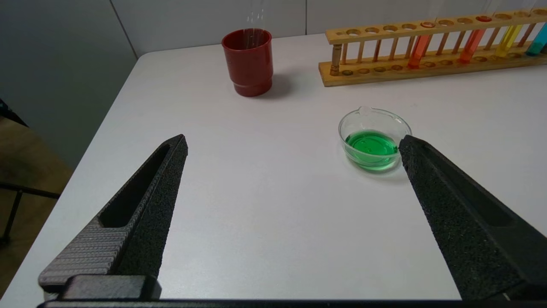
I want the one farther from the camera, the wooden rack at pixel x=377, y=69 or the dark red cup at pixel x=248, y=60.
the wooden rack
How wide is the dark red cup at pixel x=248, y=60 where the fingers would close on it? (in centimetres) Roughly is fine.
about 7 cm
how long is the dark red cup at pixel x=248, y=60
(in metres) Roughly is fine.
about 0.11 m
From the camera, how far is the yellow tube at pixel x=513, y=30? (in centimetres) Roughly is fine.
about 45 cm
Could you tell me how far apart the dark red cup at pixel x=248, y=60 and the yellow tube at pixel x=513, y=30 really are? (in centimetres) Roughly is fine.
about 44 cm
